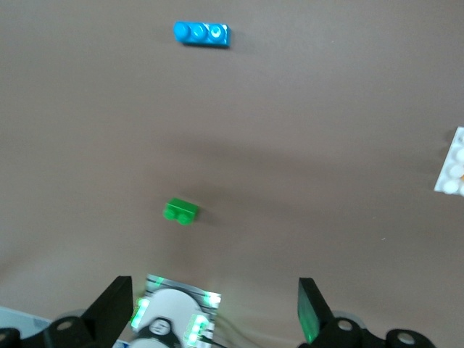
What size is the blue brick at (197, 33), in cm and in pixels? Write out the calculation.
True size ≈ 10.1 cm
Edge pixels: (173, 32), (230, 35)
Apparent size = sqrt((230 - 173)^2 + (35 - 32)^2) = 57 px
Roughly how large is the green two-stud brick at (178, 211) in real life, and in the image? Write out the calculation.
True size ≈ 7.0 cm
Edge pixels: (165, 206), (195, 217)
Apparent size = sqrt((195 - 165)^2 + (217 - 206)^2) = 32 px
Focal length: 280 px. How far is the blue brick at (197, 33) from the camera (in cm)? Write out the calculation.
Distance from the camera = focal length * true size / apparent size = 280 * 10.1 / 57 = 49.6 cm
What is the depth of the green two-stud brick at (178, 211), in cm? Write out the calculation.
Distance from the camera = focal length * true size / apparent size = 280 * 7.0 / 32 = 61.2 cm
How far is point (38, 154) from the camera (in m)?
0.667
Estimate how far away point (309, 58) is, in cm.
51.3
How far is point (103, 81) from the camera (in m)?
0.584
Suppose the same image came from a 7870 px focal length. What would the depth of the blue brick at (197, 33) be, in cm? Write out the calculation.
Distance from the camera = focal length * true size / apparent size = 7870 * 10.1 / 57 = 1394.5 cm
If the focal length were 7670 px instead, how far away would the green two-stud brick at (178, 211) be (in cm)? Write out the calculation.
Distance from the camera = focal length * true size / apparent size = 7670 * 7.0 / 32 = 1677.8 cm
